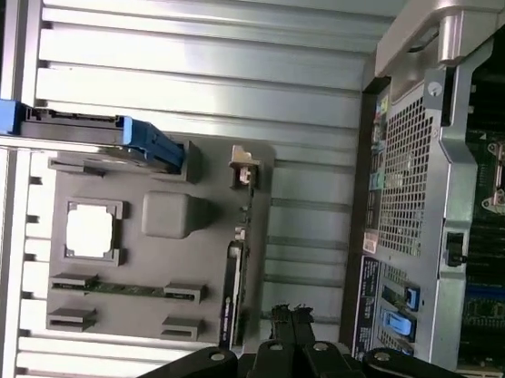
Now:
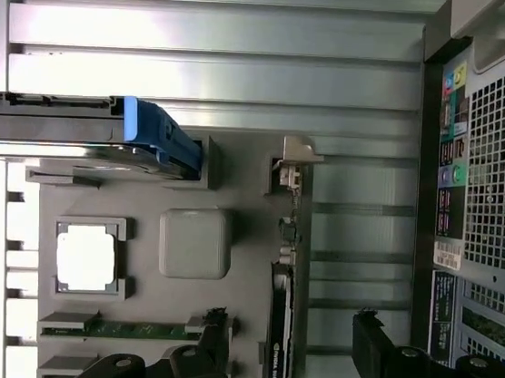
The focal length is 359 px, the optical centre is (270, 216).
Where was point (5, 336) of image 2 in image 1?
[21, 291]
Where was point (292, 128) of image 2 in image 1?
[262, 138]
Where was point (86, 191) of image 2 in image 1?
[93, 179]
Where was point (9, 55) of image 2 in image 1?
[38, 69]
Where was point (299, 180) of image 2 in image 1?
[250, 178]
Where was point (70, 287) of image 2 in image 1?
[75, 253]
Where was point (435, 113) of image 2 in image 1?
[369, 132]
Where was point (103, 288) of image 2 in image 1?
[101, 256]
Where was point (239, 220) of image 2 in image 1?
[211, 208]
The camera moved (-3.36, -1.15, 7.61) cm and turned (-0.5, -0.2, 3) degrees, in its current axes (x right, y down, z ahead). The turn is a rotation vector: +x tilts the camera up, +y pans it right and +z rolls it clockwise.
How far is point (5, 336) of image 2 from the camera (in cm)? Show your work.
Match in image 1: (21, 291)
Lens distortion: small
With the camera's turn undone = (21, 291) rotated by (0.5, 0.2, -3) degrees = (27, 300)
Disparity in y = 300 - 336 = -36 px
Pixels from centre = 300 - 216 = 84 px
Depth = (focal length * move down - pixels from centre * move ahead) / disparity = (359 * (-1.15) - 84 * 7.61) / (-36) = (-412.85 - 639.24) / (-36) = -1052.09 / (-36) = 29.2 cm
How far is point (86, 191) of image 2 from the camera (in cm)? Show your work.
Match in image 1: (93, 179)
Lens distortion: small
With the camera's turn undone = (93, 179) rotated by (0.5, 0.2, -3) degrees = (93, 185)
Disparity in x = 93 - 86 = 7 px, too small to triangulate
Depth by eye ≈ 28.3 cm
